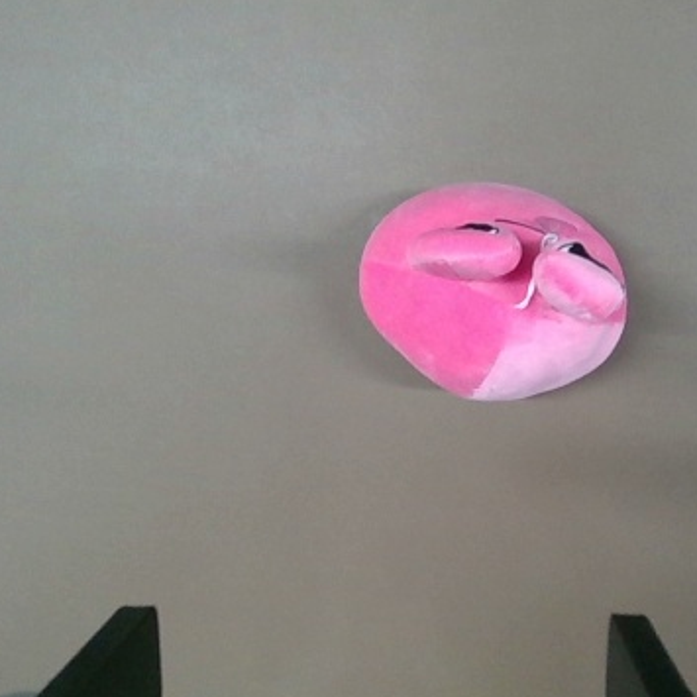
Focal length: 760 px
- the pink toy offset from gripper (L/R): Right 46 mm.
- forward distance from the jaw tips along the tool axis to the pink toy: 294 mm.
